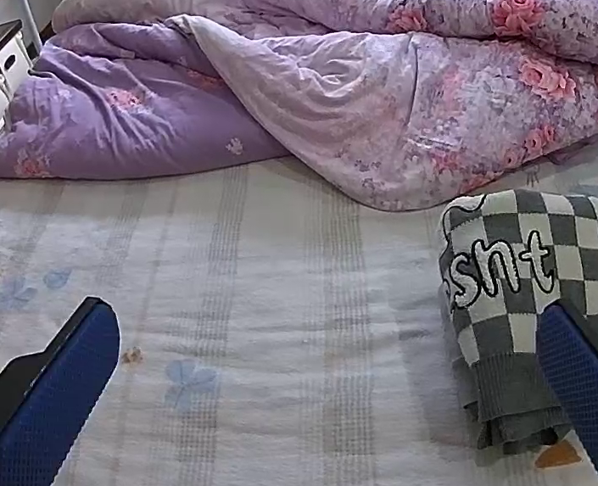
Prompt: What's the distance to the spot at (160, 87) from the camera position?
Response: Approx. 44.1 in

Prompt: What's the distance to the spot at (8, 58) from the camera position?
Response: Approx. 85.3 in

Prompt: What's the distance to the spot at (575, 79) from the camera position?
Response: Approx. 35.0 in

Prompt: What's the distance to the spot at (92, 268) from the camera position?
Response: Approx. 36.2 in

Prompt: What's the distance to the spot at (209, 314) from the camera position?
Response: Approx. 32.5 in

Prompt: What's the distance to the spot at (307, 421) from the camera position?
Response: Approx. 27.3 in

